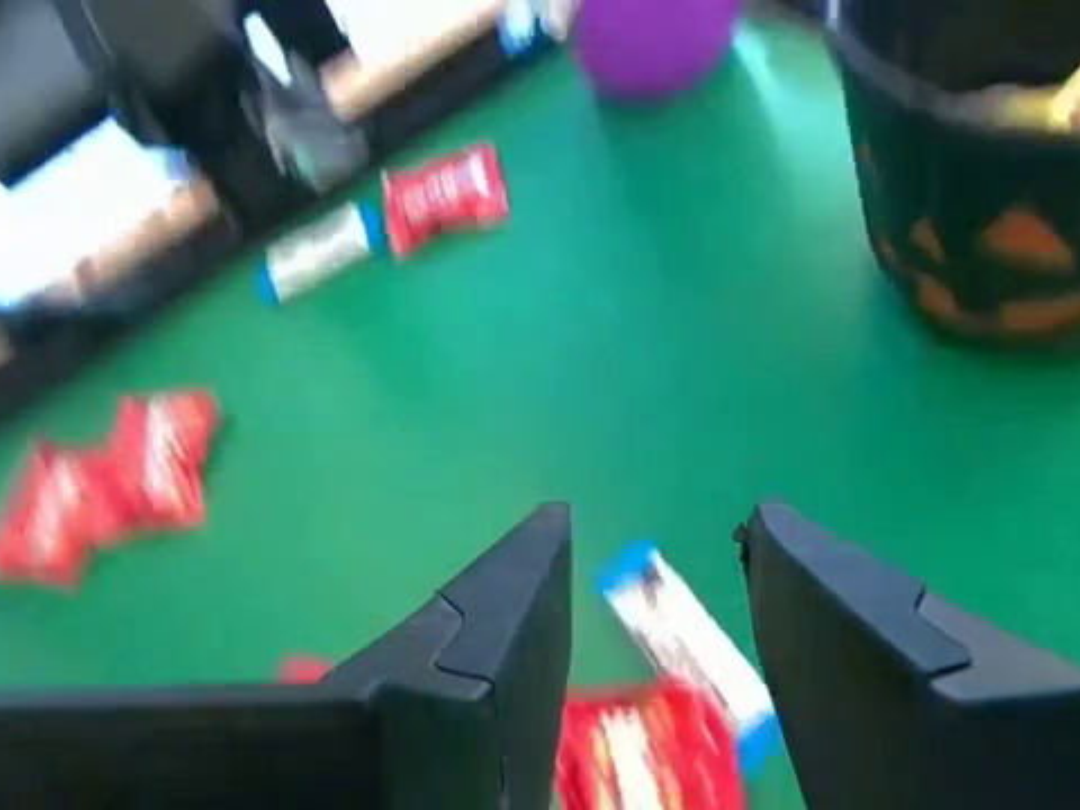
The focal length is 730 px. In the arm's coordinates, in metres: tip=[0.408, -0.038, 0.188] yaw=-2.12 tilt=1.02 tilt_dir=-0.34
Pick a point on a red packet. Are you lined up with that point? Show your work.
Red packet: pixel (446, 194)
Going straight down, the gripper lands at: (801, 761)
Error right in the picture ≈ -0.172 m
Error up in the picture ≈ 0.348 m
Picture right, in the arm's axes = (cos(yaw), sin(yaw)) = (cos(-2.12), sin(-2.12)) = (-0.522, -0.853)
Picture up, in the arm's axes = (-sin(yaw), cos(yaw)) = (0.853, -0.522)
Move = error right · picture right + error up · picture up = -0.172 · (-0.522, -0.853) + 0.348 · (0.853, -0.522) = (0.387, -0.035) m
Goal = tip + move = (0.408, -0.038) + (0.387, -0.035) = (0.795, -0.073) m
Distance to move = √(0.387² + (-0.035)²) = 0.389 m
Lined up (within 0.02 m)? 0.389 ≥ 0.02, so no
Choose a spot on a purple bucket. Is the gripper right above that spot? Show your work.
Purple bucket: pixel (653, 43)
Going straight down, the gripper lands at: (801, 761)
Error right in the picture ≈ -0.020 m
Error up in the picture ≈ 0.397 m
Picture right, in the arm's axes = (cos(yaw), sin(yaw)) = (cos(-2.12), sin(-2.12)) = (-0.522, -0.853)
Picture up, in the arm's axes = (-sin(yaw), cos(yaw)) = (0.853, -0.522)
Move = error right · picture right + error up · picture up = -0.020 · (-0.522, -0.853) + 0.397 · (0.853, -0.522) = (0.349, -0.190) m
Goal = tip + move = (0.408, -0.038) + (0.349, -0.190) = (0.757, -0.228) m
Distance to move = √(0.349² + (-0.190)²) = 0.397 m
Lined up (within 0.02 m)? 0.397 ≥ 0.02, so no
